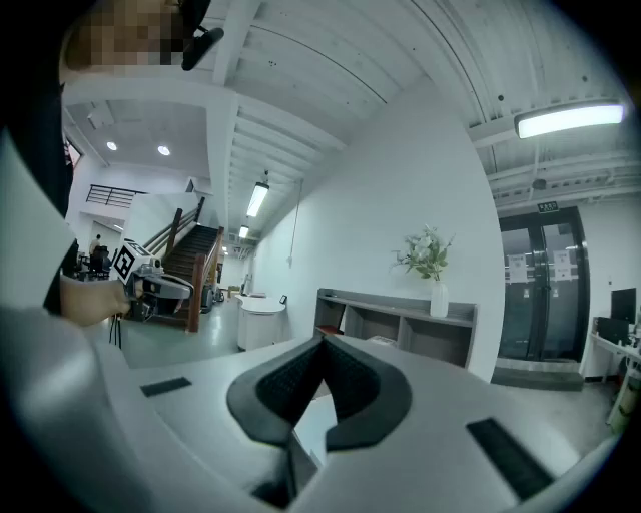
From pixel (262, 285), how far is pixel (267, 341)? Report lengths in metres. Approximately 1.96 m
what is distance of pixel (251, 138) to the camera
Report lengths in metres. Approximately 1.43 m
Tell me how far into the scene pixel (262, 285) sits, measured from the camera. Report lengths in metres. Approximately 3.16 m
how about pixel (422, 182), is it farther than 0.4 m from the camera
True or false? True
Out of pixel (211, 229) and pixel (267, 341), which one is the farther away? Pixel (211, 229)
